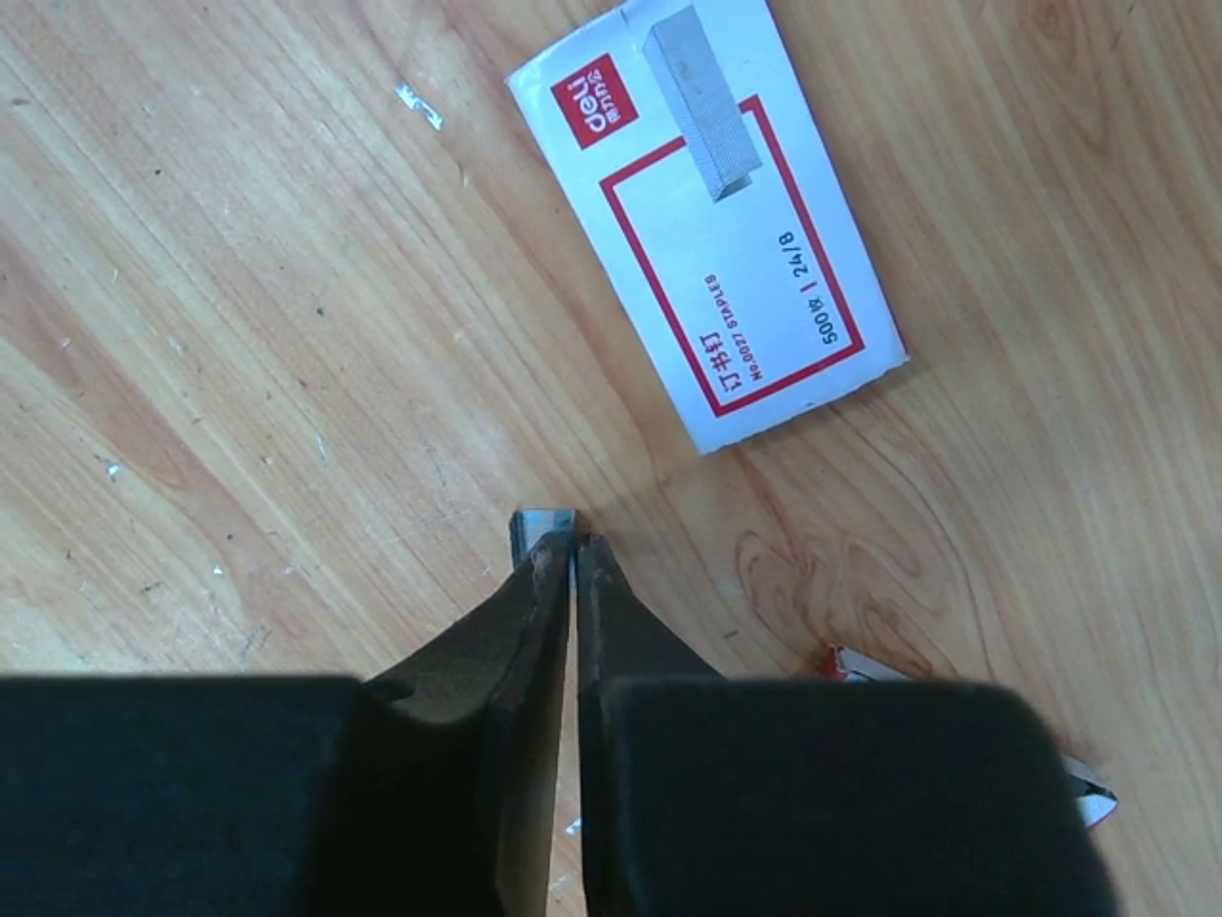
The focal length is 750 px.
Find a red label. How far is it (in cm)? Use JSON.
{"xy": [594, 100], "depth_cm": 11.0}
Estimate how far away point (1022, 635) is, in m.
0.15
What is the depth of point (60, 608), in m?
0.17
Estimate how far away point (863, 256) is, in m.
0.12
